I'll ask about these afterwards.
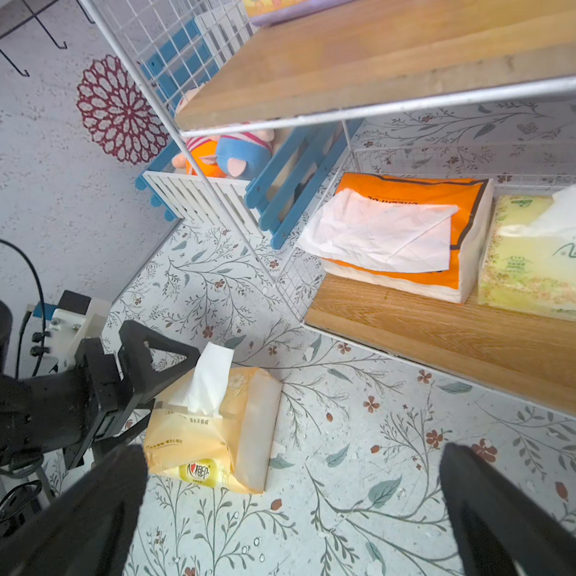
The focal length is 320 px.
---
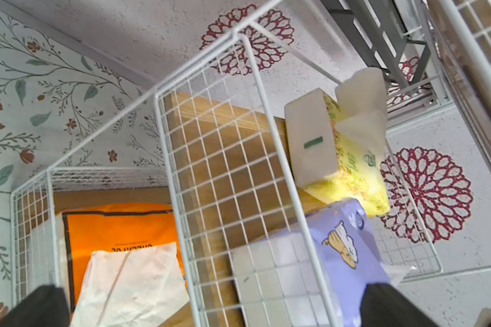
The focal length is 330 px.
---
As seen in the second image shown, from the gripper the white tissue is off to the left.
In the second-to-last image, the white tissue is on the right.
